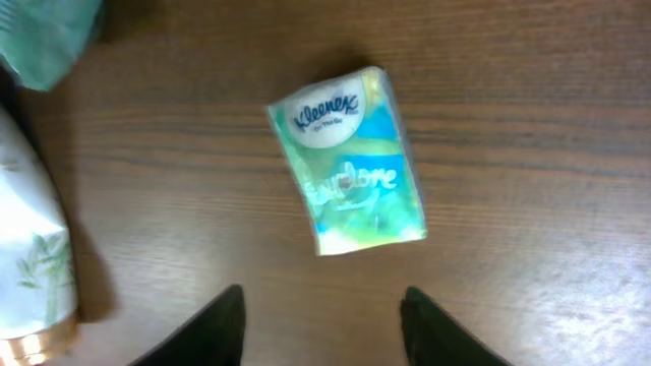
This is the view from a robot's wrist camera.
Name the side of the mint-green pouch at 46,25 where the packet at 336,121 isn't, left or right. Left
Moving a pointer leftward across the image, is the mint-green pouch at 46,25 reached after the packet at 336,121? Yes
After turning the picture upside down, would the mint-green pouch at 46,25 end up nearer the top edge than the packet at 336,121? No
